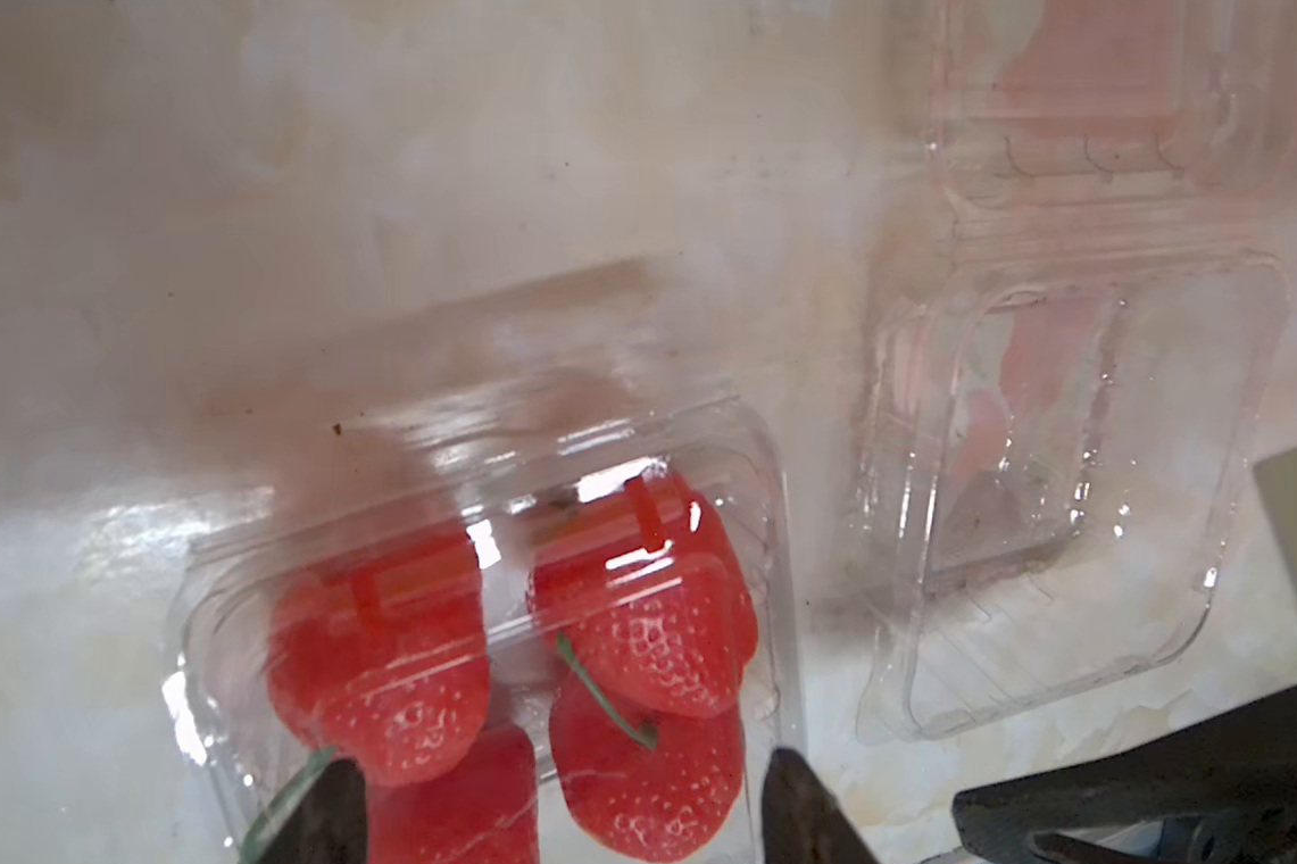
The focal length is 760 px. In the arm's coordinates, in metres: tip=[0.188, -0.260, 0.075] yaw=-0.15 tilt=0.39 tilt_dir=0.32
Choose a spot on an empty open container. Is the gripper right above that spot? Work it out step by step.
Empty open container: at (1059, 516)
Where the gripper would land: (484, 627)
Error right in the picture ≈ 0.172 m
Error up in the picture ≈ -0.026 m (as if seen from straight overhead; perspective puts the point's pixel above the landing spot)
Picture right, in the arm's axes = (cos(yaw), sin(yaw)) = (cos(-0.15), sin(-0.15)) = (0.989, -0.149)
Picture up, in the arm's axes = (-sin(yaw), cos(yaw)) = (0.149, 0.989)
Move = error right · picture right + error up · picture up = 0.172 · (0.989, -0.149) + (-0.026) · (0.149, 0.989) = (0.166, -0.051) m
Goal = tip + move = (0.188, -0.260) + (0.166, -0.051) = (0.354, -0.311) m
Length of the move = √(0.166² + (-0.051)²) = 0.174 m
Lined up (within 0.02 m)? 0.174 ≥ 0.02, so no
